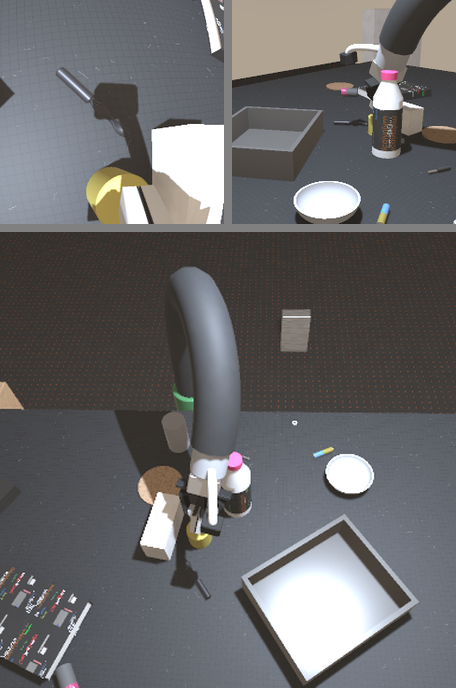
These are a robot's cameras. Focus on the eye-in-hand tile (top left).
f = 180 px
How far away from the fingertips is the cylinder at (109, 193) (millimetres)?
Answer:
21
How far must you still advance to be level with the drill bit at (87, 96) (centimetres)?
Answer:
7.5
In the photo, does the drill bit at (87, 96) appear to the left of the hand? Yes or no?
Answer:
Yes.
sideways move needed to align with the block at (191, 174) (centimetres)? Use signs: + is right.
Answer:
+4.5
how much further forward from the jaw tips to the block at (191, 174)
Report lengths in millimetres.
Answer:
13
